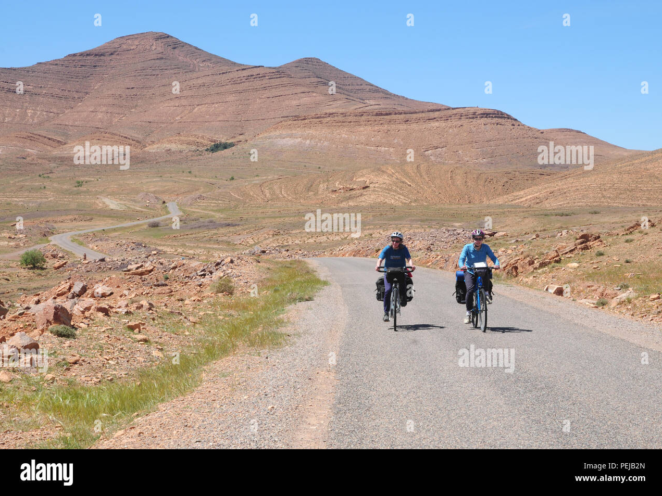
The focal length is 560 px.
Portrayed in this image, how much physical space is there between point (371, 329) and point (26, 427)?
6.92 meters

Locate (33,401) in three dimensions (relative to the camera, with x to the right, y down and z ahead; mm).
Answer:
(-4824, 2493, 9148)

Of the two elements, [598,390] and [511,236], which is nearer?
[598,390]

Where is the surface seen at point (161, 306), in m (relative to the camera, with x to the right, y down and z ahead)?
(-5.78, 1.99, 19.19)

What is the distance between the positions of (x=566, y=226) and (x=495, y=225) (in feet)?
32.4

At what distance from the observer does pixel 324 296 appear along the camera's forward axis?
18860mm

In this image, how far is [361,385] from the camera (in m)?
7.62

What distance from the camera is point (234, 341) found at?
11.9m

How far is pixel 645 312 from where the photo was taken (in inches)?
556

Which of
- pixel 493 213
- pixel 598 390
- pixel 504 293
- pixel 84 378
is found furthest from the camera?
pixel 493 213

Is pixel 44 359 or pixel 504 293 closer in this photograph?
pixel 44 359

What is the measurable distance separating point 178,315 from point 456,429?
44.5ft

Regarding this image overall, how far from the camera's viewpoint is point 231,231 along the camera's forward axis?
70.1 metres

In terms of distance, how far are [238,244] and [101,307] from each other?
46928 millimetres

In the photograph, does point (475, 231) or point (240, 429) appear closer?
point (240, 429)

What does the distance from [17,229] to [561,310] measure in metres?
70.5

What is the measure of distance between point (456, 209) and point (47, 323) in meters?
69.8

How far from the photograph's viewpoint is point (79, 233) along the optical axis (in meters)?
70.2

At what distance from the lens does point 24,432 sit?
300 inches

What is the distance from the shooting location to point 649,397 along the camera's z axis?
678 centimetres

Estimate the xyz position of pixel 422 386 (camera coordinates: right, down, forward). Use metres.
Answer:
(1.22, 1.84, 7.46)

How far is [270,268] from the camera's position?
31.1m

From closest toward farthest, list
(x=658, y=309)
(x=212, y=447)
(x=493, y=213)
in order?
(x=212, y=447)
(x=658, y=309)
(x=493, y=213)
